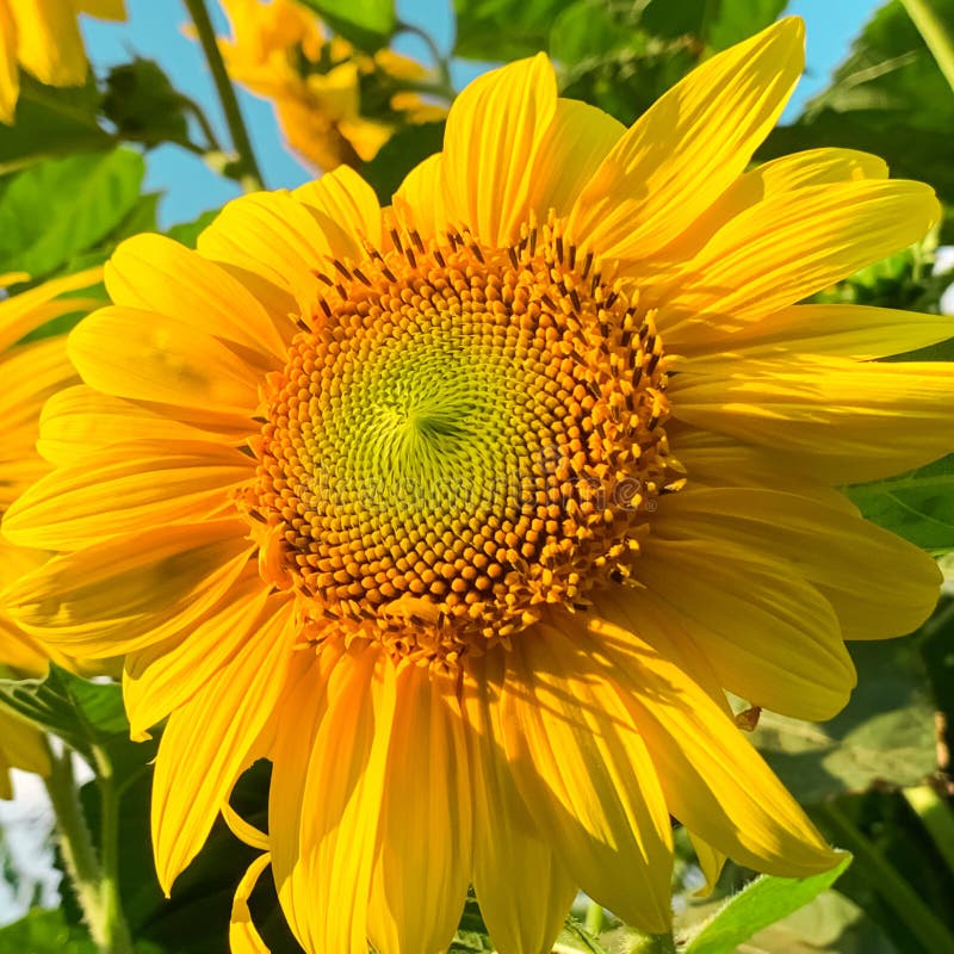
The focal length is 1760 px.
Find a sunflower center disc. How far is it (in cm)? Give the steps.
Location: (459, 444)
Endpoints: (305, 615), (617, 283)
Apparent size = √((617 − 305)² + (615 − 283)²) = 456 px
True size ≈ 10.1 cm
Distance = focal length × true size / apparent size = 1760 × 10.1 / 456 = 39.0 cm
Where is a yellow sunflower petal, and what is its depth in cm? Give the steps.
Location: (587, 776)
Endpoints: (525, 638), (654, 931)
Apparent size = √((654 − 525)² + (931 − 638)²) = 320 px
True size ≈ 6.8 cm
Distance = focal length × true size / apparent size = 1760 × 6.8 / 320 = 37.4 cm
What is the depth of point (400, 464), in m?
0.393
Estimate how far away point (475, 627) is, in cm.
38.4
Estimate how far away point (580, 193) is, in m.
0.403
